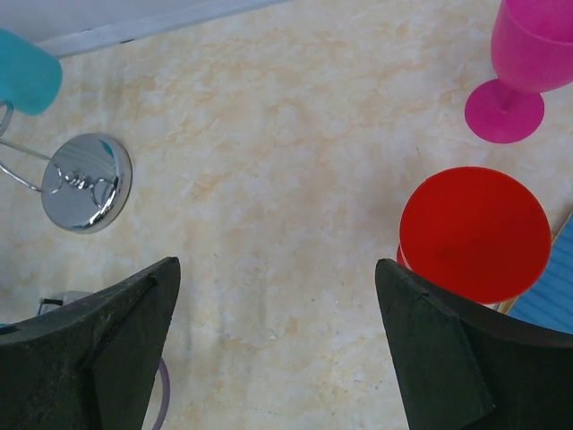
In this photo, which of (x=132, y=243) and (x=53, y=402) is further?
(x=132, y=243)

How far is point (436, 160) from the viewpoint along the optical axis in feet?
1.249

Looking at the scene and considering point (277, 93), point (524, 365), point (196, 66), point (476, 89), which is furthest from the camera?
point (196, 66)

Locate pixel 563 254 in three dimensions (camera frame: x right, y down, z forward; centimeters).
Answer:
(25.8, 3.4, 32.2)

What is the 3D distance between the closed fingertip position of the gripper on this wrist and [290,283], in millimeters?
259

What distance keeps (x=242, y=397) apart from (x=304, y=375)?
78mm

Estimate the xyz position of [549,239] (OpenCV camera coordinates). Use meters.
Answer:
(0.150, 0.012, 0.197)

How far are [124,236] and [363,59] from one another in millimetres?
388

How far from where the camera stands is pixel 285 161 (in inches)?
16.98

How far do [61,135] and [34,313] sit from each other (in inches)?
10.70

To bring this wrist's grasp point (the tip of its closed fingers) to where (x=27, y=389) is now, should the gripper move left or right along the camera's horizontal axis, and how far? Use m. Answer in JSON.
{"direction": "left", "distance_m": 0.042}

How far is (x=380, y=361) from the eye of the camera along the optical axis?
360 millimetres

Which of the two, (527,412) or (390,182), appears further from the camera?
(390,182)

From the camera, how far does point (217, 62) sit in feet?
1.600

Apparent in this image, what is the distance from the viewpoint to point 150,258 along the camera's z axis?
1.509ft

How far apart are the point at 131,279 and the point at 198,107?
0.410 m

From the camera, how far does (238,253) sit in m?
0.427

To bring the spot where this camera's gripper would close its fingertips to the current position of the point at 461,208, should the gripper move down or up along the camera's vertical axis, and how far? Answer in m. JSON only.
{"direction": "up", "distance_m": 0.026}

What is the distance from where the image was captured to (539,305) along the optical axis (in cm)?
32.1

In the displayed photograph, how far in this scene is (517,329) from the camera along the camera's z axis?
0.078 m

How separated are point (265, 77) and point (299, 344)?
33.6cm

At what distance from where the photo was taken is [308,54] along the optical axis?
0.449 metres

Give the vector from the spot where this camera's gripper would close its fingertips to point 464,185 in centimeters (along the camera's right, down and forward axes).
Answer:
(11.3, -4.0, 6.5)

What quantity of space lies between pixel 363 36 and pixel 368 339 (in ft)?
1.179

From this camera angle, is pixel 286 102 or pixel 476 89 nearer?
pixel 476 89

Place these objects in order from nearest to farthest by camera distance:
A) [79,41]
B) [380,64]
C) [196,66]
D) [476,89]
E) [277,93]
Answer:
[476,89] → [380,64] → [277,93] → [196,66] → [79,41]

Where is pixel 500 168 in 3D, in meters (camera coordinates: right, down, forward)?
(0.223, -0.051, 0.361)
